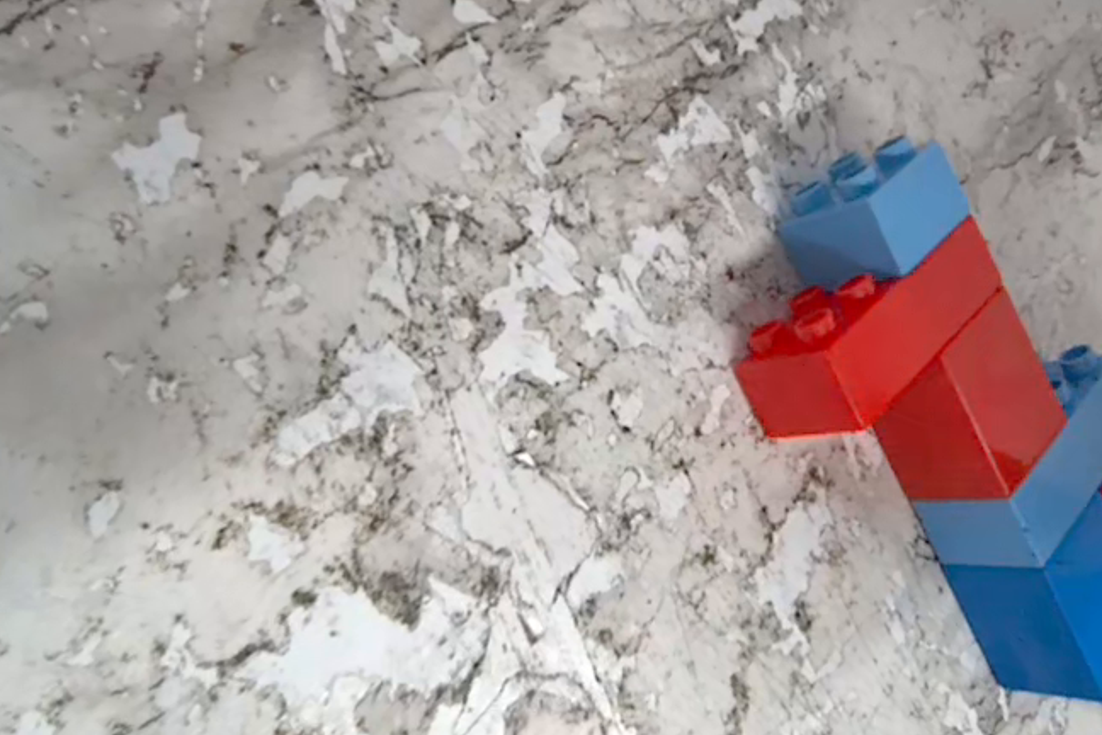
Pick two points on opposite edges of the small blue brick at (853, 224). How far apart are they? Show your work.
True span ≈ 4.3 cm
Edge pixels: (788, 254), (957, 178)
Span in the image = √((957 - 788)² + (254 - 178)²) = 185 px
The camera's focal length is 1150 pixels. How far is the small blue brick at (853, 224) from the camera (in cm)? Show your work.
Distance from the camera = focal length · true span / span in the image = 1150 · 4.3 / 185 = 26.7 cm
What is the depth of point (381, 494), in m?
0.221
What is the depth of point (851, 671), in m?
0.283
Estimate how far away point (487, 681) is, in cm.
22.7
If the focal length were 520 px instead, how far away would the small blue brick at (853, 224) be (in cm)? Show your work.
Distance from the camera = focal length · true span / span in the image = 520 · 4.3 / 185 = 12.1 cm
